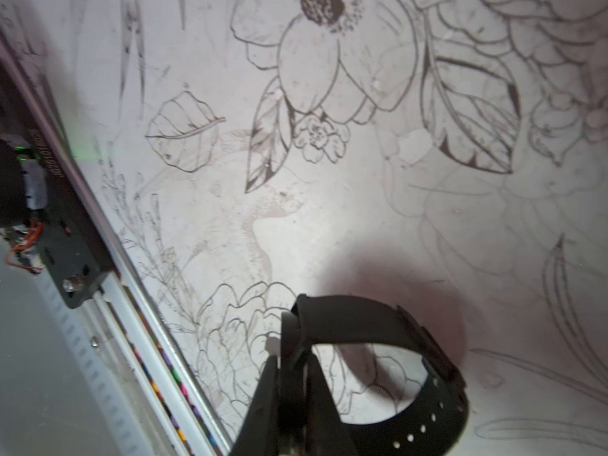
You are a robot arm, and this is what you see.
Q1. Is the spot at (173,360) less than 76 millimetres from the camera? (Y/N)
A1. N

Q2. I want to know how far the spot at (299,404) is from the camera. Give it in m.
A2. 0.073

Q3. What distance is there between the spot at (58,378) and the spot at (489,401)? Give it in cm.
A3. 35.8

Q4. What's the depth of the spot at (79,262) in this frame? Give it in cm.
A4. 18.6

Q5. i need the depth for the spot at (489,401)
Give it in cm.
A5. 10.7

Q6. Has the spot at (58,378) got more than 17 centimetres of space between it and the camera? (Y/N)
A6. Y

